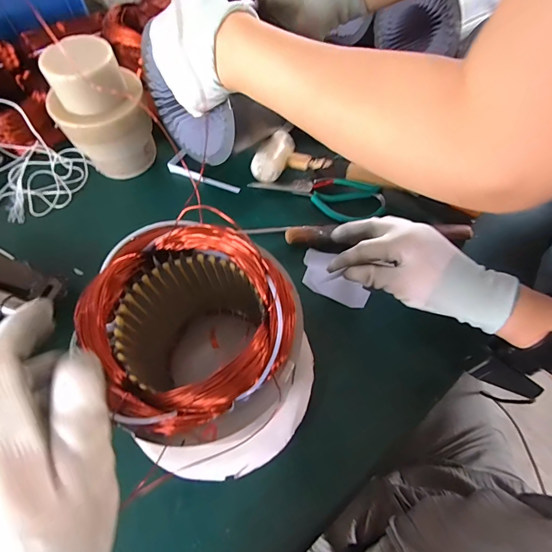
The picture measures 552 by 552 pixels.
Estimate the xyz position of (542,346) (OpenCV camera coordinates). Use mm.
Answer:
(231, 61, 295)

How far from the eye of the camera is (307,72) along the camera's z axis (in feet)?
0.731

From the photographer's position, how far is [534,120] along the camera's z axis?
15.3 cm

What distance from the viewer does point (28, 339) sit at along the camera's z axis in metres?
0.186

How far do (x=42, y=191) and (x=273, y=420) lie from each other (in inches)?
17.50

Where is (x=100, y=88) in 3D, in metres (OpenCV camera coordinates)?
(-0.202, -0.215, 0.393)

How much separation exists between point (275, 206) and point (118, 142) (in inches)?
8.71

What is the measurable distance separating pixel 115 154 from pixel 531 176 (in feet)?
1.516

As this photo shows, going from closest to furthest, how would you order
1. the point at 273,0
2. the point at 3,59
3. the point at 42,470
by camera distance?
the point at 42,470
the point at 273,0
the point at 3,59

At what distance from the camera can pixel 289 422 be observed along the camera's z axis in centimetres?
33.1

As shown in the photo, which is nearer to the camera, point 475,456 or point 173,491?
point 173,491

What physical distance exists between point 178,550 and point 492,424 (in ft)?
1.584

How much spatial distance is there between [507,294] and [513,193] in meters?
0.143

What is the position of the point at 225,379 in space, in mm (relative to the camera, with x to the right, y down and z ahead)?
(-29, 59, 194)

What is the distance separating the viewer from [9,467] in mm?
146

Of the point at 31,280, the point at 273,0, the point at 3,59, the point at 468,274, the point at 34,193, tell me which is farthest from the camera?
the point at 3,59

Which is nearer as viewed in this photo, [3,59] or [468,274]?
[468,274]

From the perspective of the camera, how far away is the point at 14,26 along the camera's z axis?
63.1 cm

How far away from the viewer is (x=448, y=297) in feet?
1.003

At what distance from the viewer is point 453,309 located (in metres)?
0.308

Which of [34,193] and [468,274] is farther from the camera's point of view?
[34,193]

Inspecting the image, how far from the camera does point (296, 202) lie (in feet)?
1.560

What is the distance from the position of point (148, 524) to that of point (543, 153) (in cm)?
40.6
